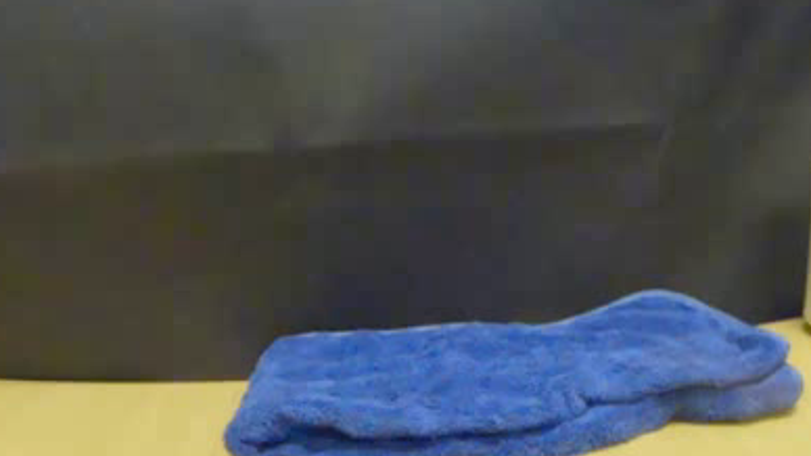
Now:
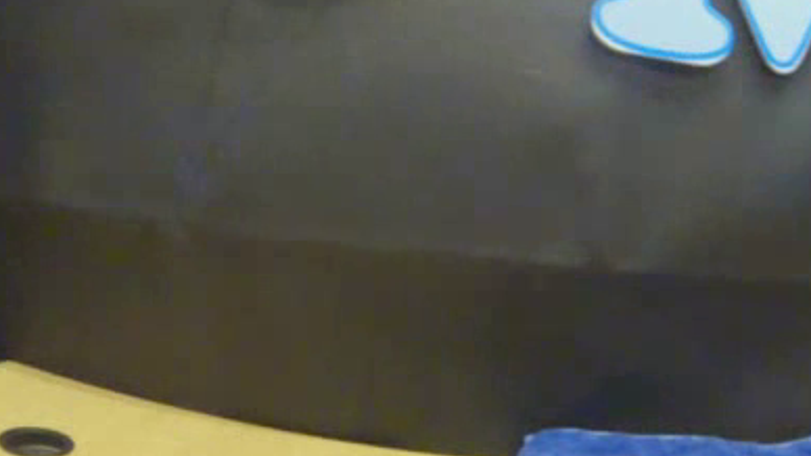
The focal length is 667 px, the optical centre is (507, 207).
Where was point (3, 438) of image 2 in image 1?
out of view
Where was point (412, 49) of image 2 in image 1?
out of view
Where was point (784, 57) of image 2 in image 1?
out of view
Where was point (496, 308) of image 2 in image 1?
[195, 214]
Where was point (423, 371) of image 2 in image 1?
[141, 296]
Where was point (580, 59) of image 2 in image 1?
out of view
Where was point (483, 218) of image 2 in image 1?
[162, 120]
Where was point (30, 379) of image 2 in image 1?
out of view
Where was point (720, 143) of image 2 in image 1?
out of view
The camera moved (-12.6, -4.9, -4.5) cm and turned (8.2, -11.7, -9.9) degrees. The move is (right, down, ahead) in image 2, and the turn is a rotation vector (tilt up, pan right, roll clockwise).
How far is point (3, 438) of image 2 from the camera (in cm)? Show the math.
Match in image 1: out of view, so can't triangulate
Depth ≈ 34.4 cm
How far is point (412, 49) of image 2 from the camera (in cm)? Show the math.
Match in image 1: out of view, so can't triangulate
Depth ≈ 52.6 cm
